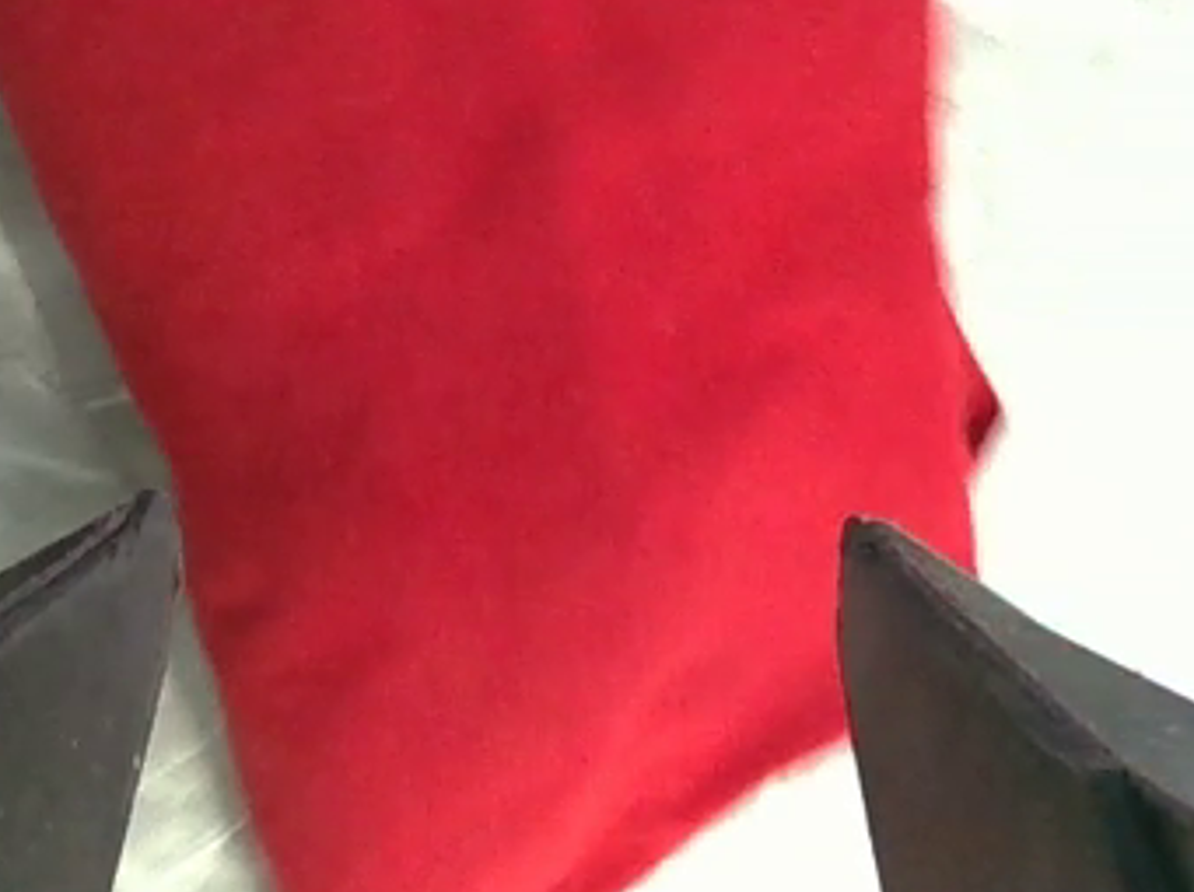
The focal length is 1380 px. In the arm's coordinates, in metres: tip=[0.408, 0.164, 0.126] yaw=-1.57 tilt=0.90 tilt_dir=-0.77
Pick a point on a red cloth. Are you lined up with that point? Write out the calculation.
Red cloth: pixel (460, 57)
Where the gripper would land if lowered straight down: (158, 371)
Offset right in the picture ≈ 0.053 m
Offset up in the picture ≈ 0.046 m
Picture right, in the arm's axes = (cos(yaw), sin(yaw)) = (cos(-1.57), sin(-1.57)) = (0.001, -1.000)
Picture up, in the arm's axes = (-sin(yaw), cos(yaw)) = (1.000, 0.001)
Move = offset right · picture right + offset up · picture up = 0.053 · (0.001, -1.000) + 0.046 · (1.000, 0.001) = (0.046, -0.053) m
Goal = tip + move = (0.408, 0.164) + (0.046, -0.053) = (0.454, 0.111) m
Length of the move = √(0.046² + (-0.053)²) = 0.070 m
Lined up (within 0.02 m)? 0.070 ≥ 0.02, so no
